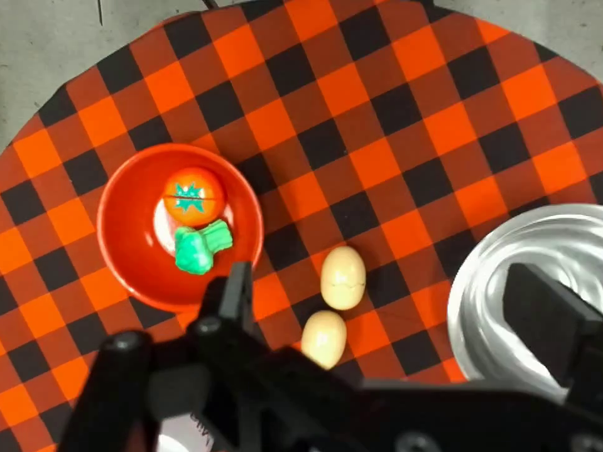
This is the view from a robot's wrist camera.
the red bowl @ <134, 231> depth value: 474 millimetres
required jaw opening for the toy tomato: 57 millimetres
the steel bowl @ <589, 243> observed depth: 410 millimetres
